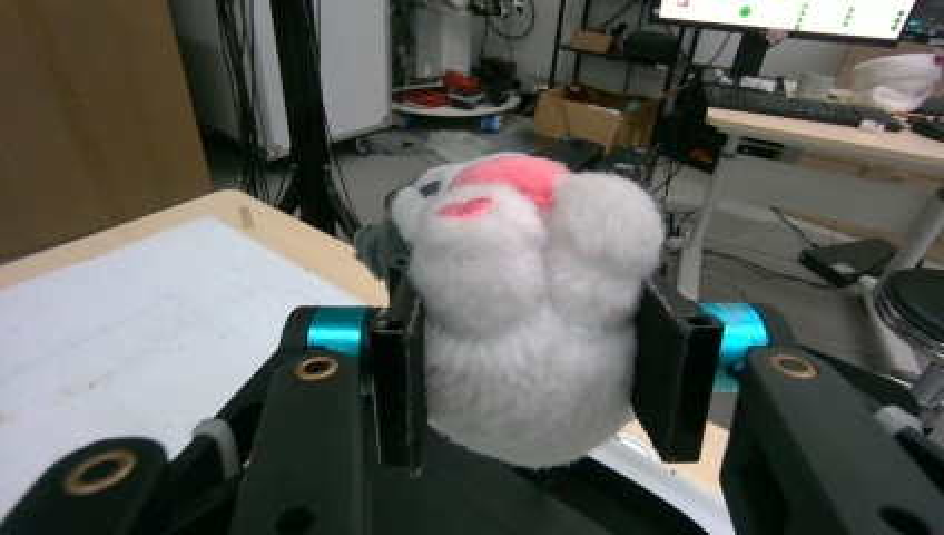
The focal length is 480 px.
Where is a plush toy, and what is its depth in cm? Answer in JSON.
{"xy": [524, 302], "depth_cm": 8.7}
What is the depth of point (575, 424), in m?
0.09
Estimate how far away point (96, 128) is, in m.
1.60
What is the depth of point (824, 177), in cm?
145.4
